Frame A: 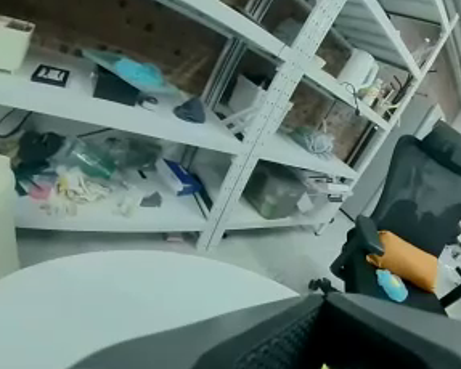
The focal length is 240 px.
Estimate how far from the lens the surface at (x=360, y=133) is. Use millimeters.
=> 2159 millimetres from the camera.
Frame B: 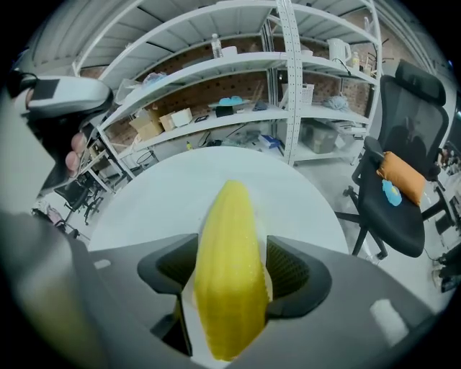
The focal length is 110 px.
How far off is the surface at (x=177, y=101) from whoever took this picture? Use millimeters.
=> It's roughly 1078 millimetres from the lens.
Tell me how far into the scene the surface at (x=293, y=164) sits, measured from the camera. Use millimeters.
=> About 1058 millimetres from the camera.
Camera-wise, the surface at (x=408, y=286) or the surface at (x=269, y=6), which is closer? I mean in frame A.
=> The closer one is the surface at (x=408, y=286).
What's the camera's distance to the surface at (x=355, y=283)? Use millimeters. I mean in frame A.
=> About 699 millimetres from the camera.
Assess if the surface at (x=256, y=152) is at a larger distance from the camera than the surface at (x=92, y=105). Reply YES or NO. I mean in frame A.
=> YES.
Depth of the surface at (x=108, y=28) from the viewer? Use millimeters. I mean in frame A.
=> Its depth is about 1032 millimetres.
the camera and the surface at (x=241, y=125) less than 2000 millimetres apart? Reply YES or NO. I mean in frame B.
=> YES.
